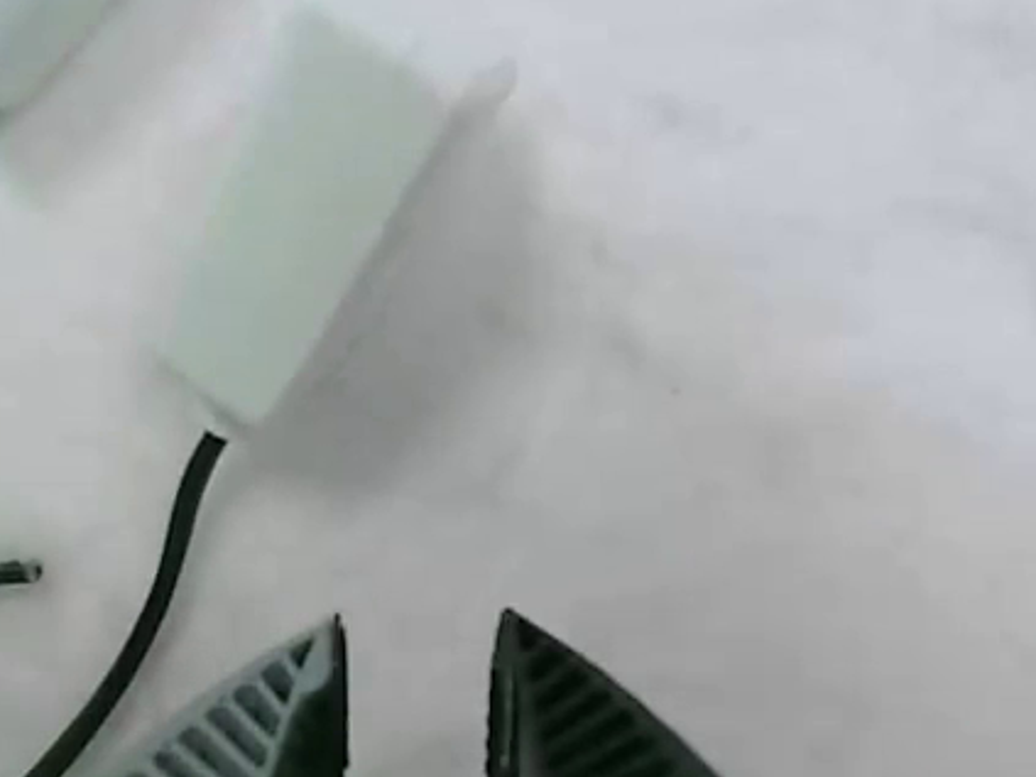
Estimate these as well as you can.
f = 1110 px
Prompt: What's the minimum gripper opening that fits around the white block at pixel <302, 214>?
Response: 20 mm

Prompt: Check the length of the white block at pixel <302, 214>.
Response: 47 mm

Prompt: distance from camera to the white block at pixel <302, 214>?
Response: 134 mm

